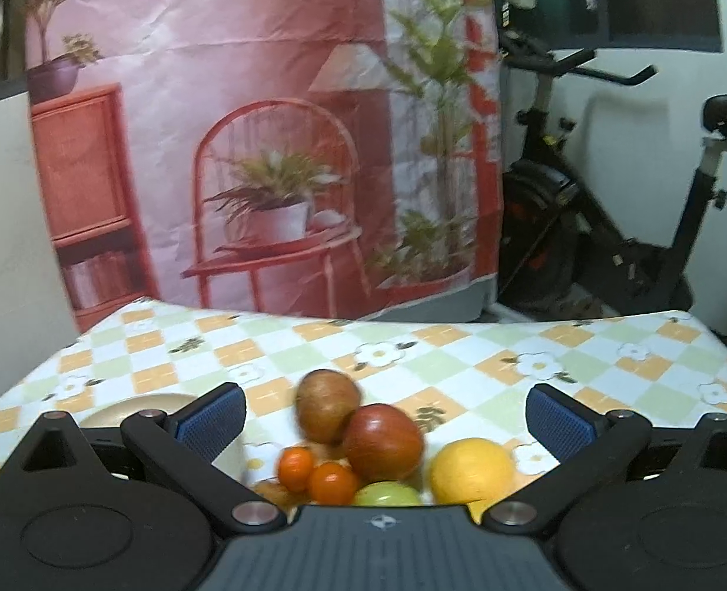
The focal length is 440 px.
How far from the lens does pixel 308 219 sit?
104.6 cm

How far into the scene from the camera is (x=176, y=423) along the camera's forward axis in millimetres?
95

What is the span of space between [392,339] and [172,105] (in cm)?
67.8

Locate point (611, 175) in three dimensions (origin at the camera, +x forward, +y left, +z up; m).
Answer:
(1.300, -0.853, 0.408)

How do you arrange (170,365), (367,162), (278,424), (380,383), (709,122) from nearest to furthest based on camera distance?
(278,424) < (380,383) < (170,365) < (709,122) < (367,162)

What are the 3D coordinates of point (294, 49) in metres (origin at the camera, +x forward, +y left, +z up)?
(0.880, 0.164, 0.556)

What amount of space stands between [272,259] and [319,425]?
0.733m

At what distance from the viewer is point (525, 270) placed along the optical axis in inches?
55.86

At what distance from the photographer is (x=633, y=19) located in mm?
1102

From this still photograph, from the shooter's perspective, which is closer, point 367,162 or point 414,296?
point 367,162

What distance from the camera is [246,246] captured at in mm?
989

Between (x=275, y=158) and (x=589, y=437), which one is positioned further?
(x=275, y=158)

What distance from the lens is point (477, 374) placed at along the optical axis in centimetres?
44.7

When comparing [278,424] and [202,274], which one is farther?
[202,274]

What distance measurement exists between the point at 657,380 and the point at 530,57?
0.962 meters

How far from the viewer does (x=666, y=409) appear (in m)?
0.338

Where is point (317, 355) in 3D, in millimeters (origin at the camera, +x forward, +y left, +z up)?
(512, 54, -71)

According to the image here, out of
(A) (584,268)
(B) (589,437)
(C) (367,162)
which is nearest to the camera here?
(B) (589,437)

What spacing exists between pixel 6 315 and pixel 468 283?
4.728ft

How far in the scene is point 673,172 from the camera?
3.558 ft

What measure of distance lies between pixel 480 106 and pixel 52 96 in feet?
3.691

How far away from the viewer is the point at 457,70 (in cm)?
110.6

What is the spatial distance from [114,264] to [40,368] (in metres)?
0.383
